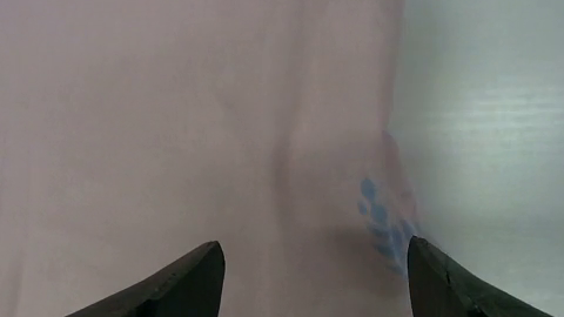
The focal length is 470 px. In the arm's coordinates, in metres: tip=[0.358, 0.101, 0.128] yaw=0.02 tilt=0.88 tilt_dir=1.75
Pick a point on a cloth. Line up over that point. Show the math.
Cloth: pixel (173, 69)
Spot straight below the gripper: (355, 226)
Gap right in the picture ≈ -0.095 m
Gap up in the picture ≈ 0.084 m
Picture right, in the arm's axes = (cos(yaw), sin(yaw)) = (cos(0.02), sin(0.02)) = (1.000, 0.020)
Picture up, in the arm's axes = (-sin(yaw), cos(yaw)) = (-0.020, 1.000)
Move = gap right × picture right + gap up × picture up = -0.095 × (1.000, 0.020) + 0.084 × (-0.020, 1.000) = (-0.097, 0.082) m
New position = tip + move = (0.358, 0.101) + (-0.097, 0.082) = (0.261, 0.183) m
Distance to move = √((-0.097)² + 0.082²) = 0.127 m
Already lined up (within 0.02 m)? 0.127 ≥ 0.02, so no
